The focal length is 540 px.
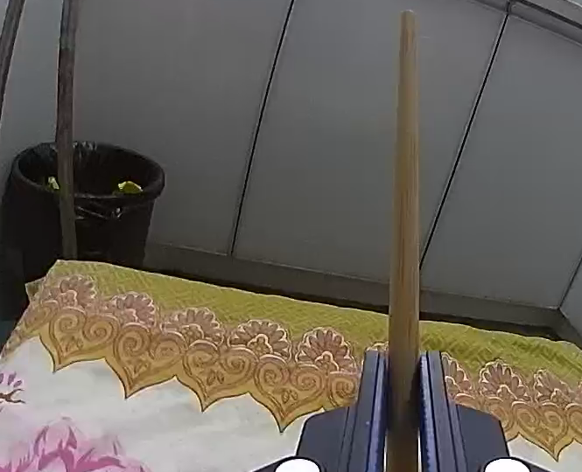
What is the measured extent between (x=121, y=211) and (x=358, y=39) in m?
0.513

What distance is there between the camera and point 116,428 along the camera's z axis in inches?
13.48

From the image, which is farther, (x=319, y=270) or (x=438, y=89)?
(x=319, y=270)

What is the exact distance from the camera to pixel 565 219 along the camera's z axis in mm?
1104

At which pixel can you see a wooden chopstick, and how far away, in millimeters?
(405, 207), 144 millimeters

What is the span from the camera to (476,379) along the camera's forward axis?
0.490 m

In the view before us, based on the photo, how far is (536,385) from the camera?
48.7cm

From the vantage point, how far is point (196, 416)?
0.373 metres

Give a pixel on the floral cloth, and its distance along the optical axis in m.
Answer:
(126, 391), 0.377 m

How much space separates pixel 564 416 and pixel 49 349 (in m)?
0.466

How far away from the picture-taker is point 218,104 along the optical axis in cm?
96.8

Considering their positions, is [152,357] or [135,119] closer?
[152,357]

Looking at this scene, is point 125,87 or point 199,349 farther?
point 125,87

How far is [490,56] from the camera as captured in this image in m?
0.946

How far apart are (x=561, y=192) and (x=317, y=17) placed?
64.4cm

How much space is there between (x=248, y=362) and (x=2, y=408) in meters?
0.203

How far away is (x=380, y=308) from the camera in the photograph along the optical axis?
1127 mm

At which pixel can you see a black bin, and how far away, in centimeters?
(87, 211), 71.2 centimeters

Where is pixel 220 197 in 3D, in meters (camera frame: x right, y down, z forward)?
(-0.137, -0.073, 1.046)

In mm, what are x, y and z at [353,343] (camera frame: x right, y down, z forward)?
(56, 99, 492)
